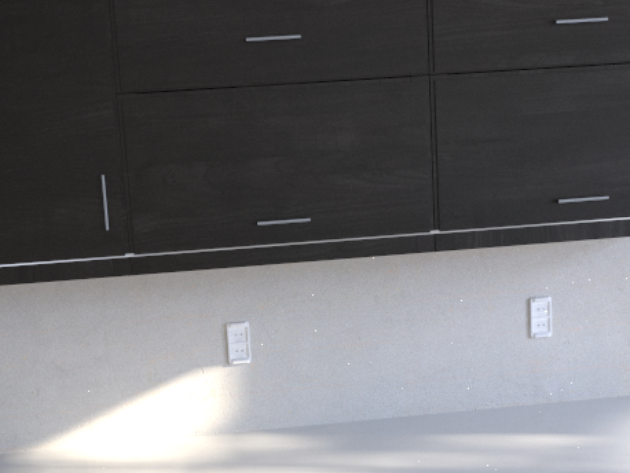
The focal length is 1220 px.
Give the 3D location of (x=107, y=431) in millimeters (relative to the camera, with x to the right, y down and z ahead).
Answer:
(-544, 510, 3157)

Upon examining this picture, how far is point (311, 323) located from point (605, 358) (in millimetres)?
829

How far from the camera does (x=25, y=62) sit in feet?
8.91

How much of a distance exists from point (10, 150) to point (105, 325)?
60 cm

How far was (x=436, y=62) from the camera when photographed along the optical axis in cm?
288

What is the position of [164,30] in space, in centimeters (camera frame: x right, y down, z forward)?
(-34, -45, 276)

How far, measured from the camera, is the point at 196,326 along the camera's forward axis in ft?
10.4

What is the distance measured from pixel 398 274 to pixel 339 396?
36 cm

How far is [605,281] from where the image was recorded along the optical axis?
11.0ft

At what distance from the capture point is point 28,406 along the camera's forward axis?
10.2ft

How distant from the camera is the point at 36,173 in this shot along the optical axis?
9.00 feet

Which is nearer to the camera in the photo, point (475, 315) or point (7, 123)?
point (7, 123)

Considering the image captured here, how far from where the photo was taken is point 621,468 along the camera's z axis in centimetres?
274

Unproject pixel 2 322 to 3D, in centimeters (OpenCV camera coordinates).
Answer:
(-80, 22, 308)

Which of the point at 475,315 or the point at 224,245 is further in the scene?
the point at 475,315

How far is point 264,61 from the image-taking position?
2.81 metres

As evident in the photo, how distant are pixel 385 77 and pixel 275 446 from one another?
3.11 feet

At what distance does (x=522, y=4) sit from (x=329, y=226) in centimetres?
67

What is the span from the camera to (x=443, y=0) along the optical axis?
9.40 ft

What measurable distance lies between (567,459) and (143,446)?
1073 millimetres
